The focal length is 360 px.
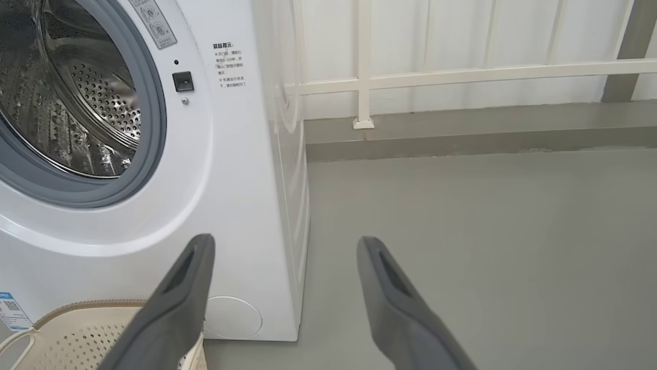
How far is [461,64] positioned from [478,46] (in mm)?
64

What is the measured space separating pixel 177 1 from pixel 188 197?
233mm

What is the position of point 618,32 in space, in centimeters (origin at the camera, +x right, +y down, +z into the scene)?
(82.4, -43.5, 112.8)

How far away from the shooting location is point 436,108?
130.7cm

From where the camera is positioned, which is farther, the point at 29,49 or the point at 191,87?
the point at 29,49

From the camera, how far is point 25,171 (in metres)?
0.459

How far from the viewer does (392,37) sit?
3.723ft

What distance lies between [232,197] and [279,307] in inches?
7.64

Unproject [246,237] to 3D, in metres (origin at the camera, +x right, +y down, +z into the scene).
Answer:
(-0.108, 0.070, 0.465)

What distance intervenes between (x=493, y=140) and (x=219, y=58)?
98.9 cm

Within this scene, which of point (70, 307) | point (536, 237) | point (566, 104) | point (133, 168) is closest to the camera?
point (133, 168)

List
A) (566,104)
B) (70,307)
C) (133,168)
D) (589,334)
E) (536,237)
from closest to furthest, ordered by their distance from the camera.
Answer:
(133,168) → (70,307) → (589,334) → (536,237) → (566,104)

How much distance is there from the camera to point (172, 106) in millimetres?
395

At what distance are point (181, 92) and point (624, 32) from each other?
129.3 cm

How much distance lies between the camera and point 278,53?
46.5 cm

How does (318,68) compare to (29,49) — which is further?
(318,68)

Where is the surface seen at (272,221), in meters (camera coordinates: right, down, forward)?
(-0.071, 0.046, 0.451)

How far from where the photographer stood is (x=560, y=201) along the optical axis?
3.041 ft

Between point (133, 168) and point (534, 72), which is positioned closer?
point (133, 168)

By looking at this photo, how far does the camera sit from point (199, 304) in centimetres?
7.8

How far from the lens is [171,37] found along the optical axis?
1.172 feet

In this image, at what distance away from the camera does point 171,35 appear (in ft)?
1.169

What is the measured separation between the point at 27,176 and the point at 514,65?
1261 mm
